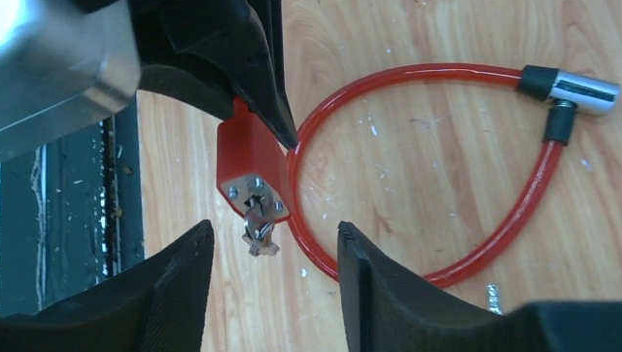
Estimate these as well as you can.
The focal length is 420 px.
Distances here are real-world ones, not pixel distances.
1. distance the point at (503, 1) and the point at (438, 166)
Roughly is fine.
Approx. 6 in.
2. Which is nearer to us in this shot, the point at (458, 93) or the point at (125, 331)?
The point at (125, 331).
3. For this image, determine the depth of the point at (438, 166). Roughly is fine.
Approx. 13 in.
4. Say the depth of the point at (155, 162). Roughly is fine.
Approx. 15 in.
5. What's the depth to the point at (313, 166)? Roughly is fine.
Approx. 14 in.
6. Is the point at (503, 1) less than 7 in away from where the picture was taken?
No.
